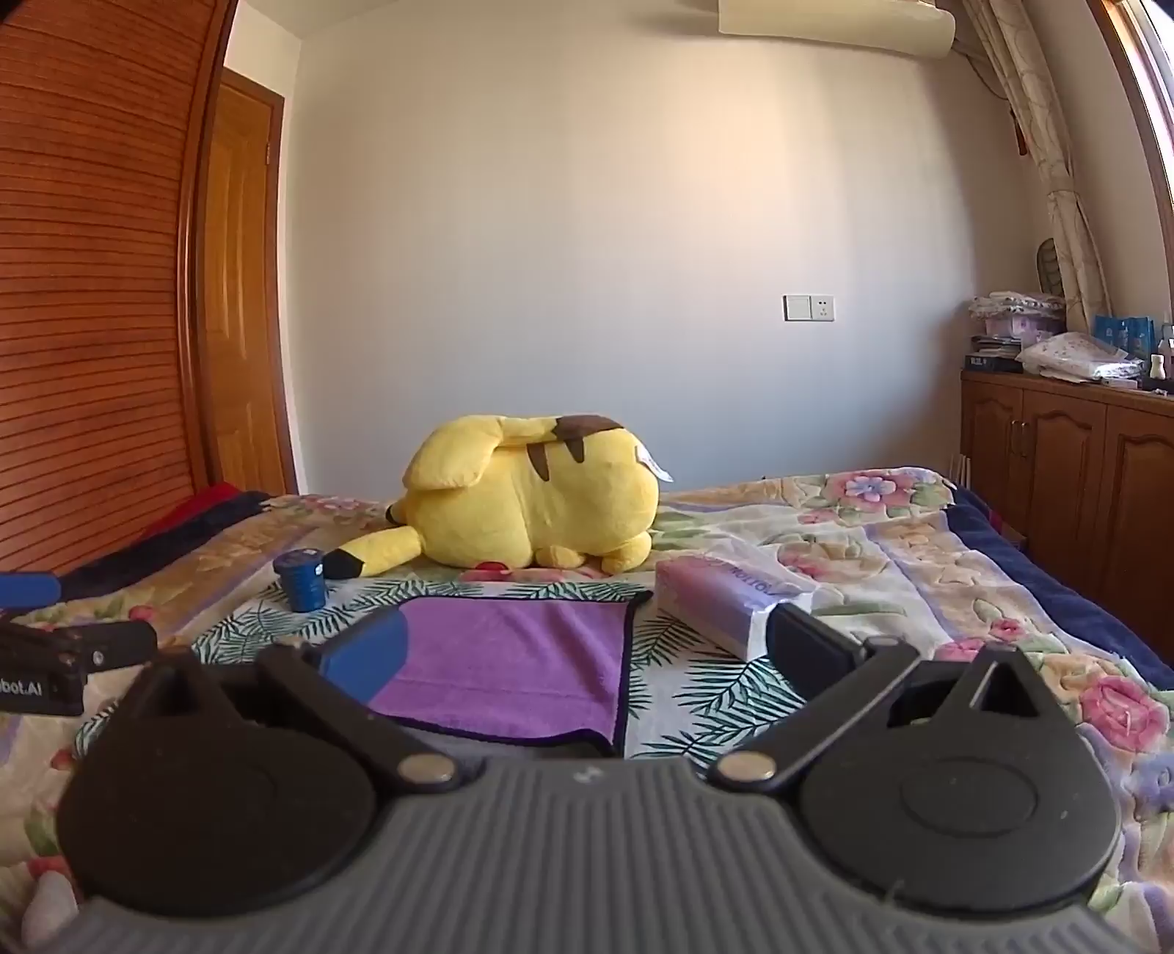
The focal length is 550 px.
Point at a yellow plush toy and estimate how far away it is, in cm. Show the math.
Position in the image: (515, 492)
Edges: (495, 416), (498, 562)
Size in pixels = √((498 − 495)² + (562 − 416)²) = 146 px
Physical size ≈ 21.6 cm
Distance from the camera = focal length × physical size ÷ size in pixels = 550 × 21.6 ÷ 146 = 81.4 cm
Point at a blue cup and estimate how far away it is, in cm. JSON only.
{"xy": [299, 568], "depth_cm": 58.7}
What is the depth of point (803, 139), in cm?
146.3
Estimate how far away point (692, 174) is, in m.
1.556
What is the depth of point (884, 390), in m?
1.621
